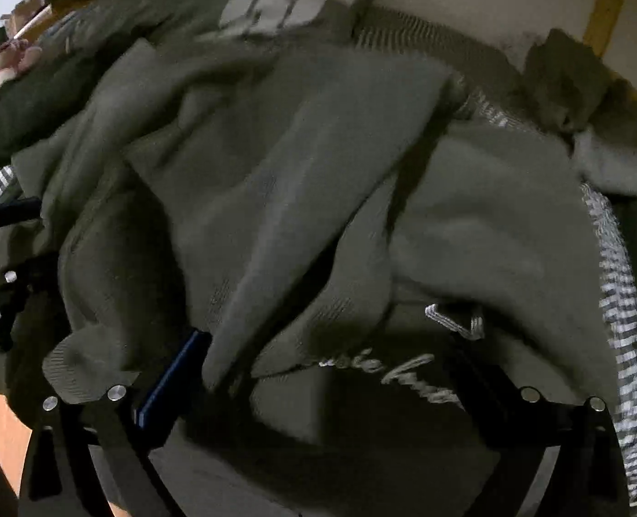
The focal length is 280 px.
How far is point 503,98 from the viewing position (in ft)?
1.106

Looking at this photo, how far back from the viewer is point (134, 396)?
0.065 metres

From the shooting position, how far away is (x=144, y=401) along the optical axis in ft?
0.208

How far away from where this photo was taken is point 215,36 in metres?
0.343

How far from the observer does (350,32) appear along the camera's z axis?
34.7 centimetres

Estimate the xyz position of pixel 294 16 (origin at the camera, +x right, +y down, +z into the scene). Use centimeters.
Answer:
(-4.2, -39.3, 33.2)

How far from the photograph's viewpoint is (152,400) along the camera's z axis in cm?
6.5

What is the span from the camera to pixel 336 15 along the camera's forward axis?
32.8cm

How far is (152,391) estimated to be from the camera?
0.225 feet

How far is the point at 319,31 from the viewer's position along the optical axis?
0.342 meters
